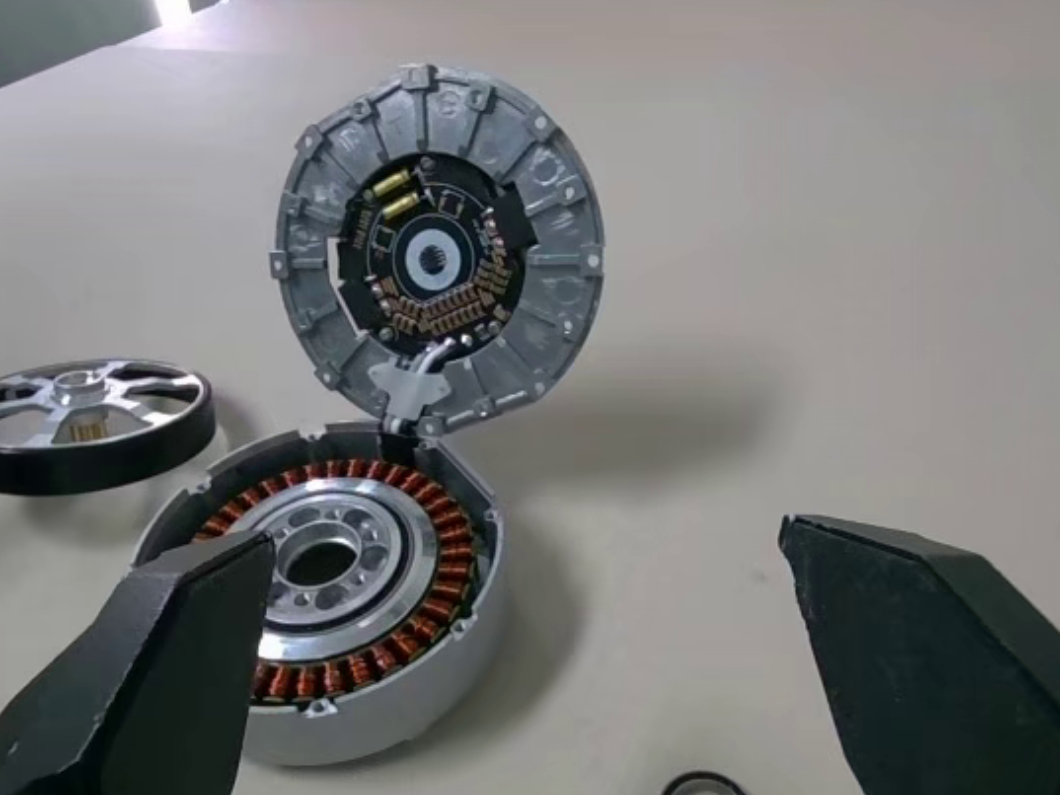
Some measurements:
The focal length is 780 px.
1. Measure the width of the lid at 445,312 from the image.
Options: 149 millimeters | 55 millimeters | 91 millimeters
91 millimeters
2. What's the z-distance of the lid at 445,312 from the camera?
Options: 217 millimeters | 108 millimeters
217 millimeters
